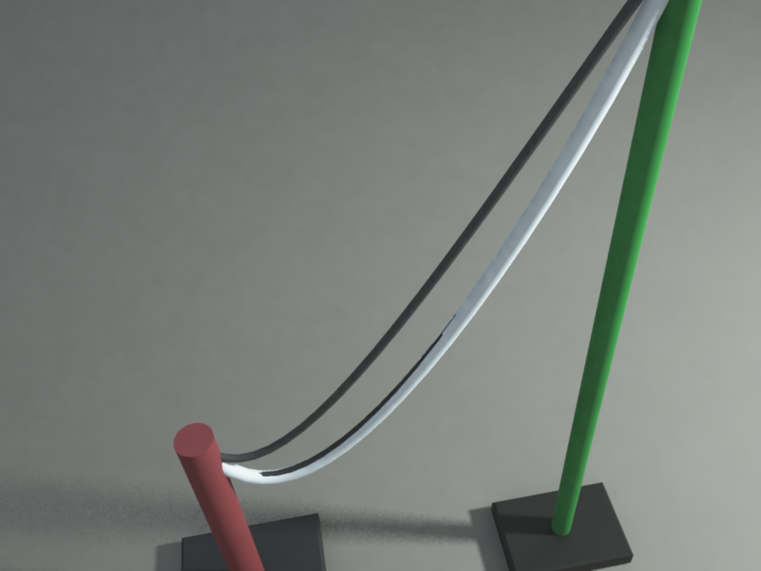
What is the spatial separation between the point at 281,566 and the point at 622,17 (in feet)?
1.337

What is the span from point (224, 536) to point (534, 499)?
0.223m

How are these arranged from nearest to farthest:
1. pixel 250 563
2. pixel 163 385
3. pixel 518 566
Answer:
1. pixel 250 563
2. pixel 518 566
3. pixel 163 385

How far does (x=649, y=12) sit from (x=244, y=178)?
63.7 cm

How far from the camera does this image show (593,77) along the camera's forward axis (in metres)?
0.953

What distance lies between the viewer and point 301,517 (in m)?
0.541

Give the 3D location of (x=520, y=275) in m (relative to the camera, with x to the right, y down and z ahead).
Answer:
(0.131, -0.009, 0.718)

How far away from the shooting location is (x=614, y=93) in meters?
0.279

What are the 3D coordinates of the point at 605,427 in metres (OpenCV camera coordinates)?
(0.174, 0.110, 0.597)

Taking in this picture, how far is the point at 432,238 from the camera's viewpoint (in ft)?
2.498

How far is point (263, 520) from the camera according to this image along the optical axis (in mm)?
558

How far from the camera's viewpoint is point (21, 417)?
0.636m

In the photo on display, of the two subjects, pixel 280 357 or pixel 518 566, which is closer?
pixel 518 566

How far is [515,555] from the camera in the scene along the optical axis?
514 millimetres

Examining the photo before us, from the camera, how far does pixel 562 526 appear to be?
1.681 ft

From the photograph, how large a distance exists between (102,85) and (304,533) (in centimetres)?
71.3

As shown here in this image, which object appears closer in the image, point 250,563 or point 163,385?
point 250,563

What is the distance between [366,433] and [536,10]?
2.815 ft

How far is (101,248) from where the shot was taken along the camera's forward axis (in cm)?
77.9

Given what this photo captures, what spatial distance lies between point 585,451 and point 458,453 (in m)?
0.155

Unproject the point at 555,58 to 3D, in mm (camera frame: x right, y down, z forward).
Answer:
(225, -292, 990)

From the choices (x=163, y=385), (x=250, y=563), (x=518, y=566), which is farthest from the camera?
(x=163, y=385)
